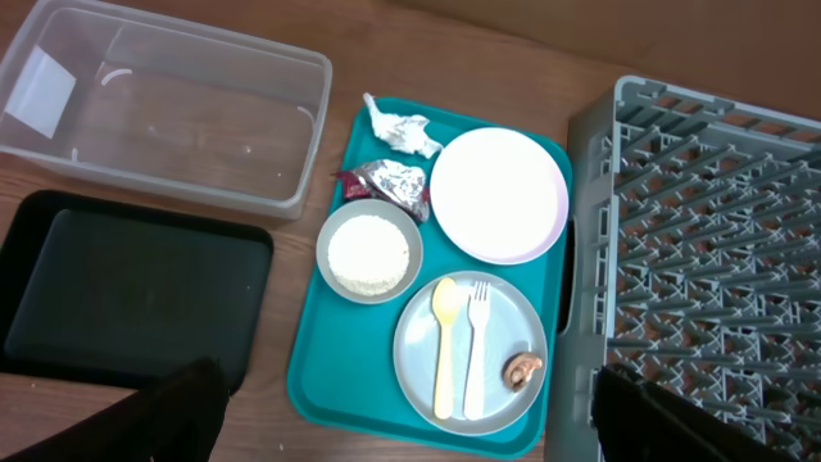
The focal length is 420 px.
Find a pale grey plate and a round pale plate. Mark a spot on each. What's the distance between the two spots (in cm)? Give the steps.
Pale grey plate: pixel (515, 335), depth ≈ 51.4 cm
Round pale plate: pixel (497, 180), depth ≈ 56.0 cm
Gap in the image plane ≈ 19.8 cm
Depth gap = 56.0 − 51.4 = 4.6 cm
Distance = √(gap in the image plane² + depth gap²) = √(19.8² + 4.6²) = 20.3 cm
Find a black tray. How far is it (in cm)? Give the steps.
Location: (132, 281)
Edges: (112, 384), (144, 209)
Size in pixels = √((144 − 112)² + (384 − 209)²) = 178 px
Real size ≈ 19.6 cm
Depth = focal length × real size / size in pixels = 420 × 19.6 / 178 = 46.2 cm
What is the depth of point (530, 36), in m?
0.63
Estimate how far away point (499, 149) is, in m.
0.56
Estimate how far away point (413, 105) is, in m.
0.56
